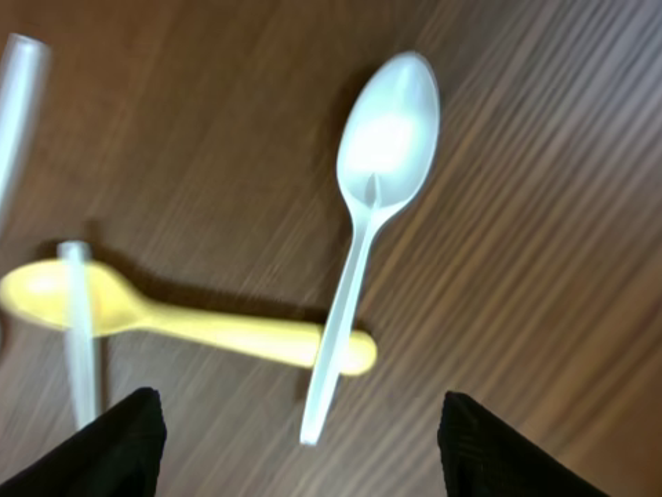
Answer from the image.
Prompt: From the camera's view, which way, right or left, would the gripper need to slide to meet the translucent white handle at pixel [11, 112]?
[1] left
[2] right
Response: 1

Prompt: Would shifting the gripper to the left, as the camera sees it, shrink its sideways misalignment with the translucent white handle?
[1] no
[2] yes
Response: 2

